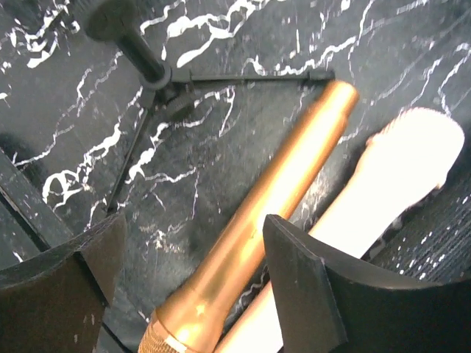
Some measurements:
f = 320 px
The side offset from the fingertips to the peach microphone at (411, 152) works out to 14 cm right.
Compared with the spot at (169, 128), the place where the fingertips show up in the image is lower.
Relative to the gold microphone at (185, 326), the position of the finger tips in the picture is higher.
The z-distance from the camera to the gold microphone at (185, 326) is 20 cm.
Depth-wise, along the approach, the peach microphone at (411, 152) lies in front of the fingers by 5 cm.
